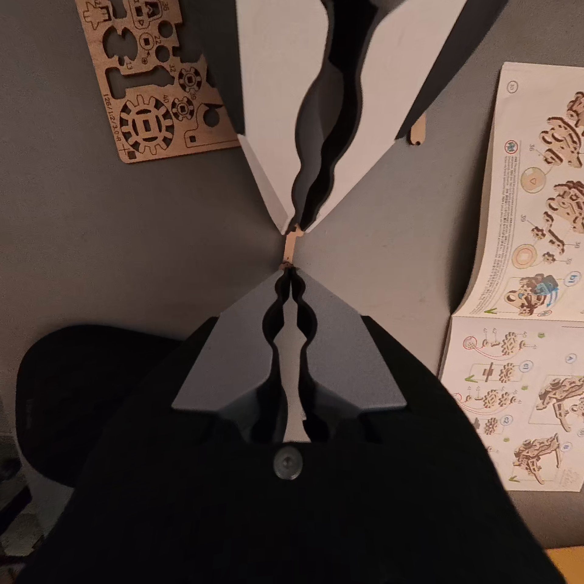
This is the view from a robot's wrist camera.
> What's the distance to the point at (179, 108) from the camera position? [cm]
13.9 cm
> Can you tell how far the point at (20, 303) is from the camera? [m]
0.166 m
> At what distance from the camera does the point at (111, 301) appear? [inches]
6.6 in
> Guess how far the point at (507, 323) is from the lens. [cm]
17.5 cm
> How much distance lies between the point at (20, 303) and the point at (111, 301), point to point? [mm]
60 mm
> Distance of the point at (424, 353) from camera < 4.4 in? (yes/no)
No
